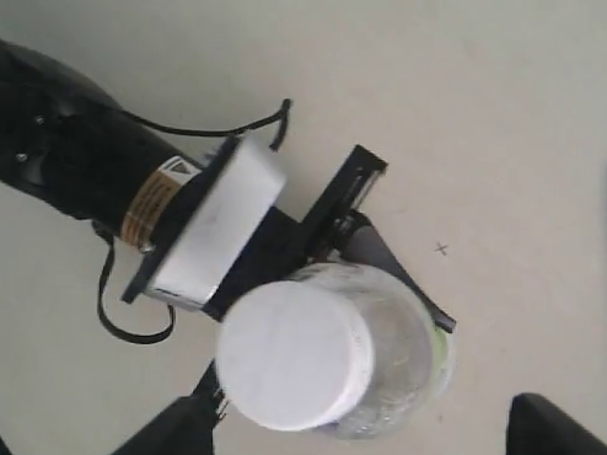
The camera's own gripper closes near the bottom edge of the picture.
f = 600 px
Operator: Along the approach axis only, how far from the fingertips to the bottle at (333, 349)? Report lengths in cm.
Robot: The bottle at (333, 349) is 3.6 centimetres ahead.
